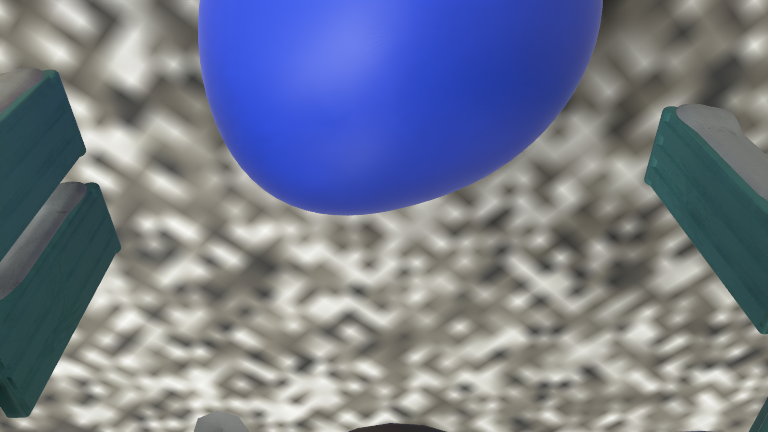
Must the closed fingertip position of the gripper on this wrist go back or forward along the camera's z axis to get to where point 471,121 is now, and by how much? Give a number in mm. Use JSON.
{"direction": "back", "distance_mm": 32}

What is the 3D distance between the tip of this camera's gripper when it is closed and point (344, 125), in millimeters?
38

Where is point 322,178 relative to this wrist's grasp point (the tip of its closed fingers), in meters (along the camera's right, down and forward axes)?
(-0.008, 0.007, -0.029)

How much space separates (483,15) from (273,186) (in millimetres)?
48

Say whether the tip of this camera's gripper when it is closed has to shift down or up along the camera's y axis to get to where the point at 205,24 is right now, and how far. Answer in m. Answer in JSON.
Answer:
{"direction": "up", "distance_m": 0.020}

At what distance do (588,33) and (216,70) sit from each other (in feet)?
0.218

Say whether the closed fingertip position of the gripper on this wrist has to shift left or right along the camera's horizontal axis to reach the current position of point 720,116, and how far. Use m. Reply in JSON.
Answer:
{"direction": "right", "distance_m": 0.068}

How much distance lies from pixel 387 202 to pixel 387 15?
0.038 meters

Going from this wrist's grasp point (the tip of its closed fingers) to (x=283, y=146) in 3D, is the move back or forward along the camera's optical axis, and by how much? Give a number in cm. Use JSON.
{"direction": "back", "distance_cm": 3.2}

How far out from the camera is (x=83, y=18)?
160 millimetres

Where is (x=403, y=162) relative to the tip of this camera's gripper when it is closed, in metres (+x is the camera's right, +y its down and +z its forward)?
(0.005, 0.004, -0.031)

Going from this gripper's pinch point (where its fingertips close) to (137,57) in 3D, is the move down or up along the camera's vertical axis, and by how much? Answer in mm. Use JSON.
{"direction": "up", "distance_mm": 30}

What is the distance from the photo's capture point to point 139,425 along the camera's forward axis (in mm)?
268

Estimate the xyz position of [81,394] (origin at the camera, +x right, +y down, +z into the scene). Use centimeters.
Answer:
(-12.6, 7.4, 25.4)

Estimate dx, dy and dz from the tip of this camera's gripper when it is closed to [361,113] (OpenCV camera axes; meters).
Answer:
(-0.001, -0.002, -0.039)

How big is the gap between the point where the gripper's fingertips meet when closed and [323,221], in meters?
0.075

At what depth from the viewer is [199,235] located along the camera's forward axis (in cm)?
20.5

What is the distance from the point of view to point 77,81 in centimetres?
17.1

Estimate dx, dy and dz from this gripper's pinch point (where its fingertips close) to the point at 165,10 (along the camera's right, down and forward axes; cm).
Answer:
(-5.5, -4.0, 2.7)

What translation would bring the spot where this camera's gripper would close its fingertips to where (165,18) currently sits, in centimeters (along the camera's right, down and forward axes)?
(-5.5, -3.9, 2.9)
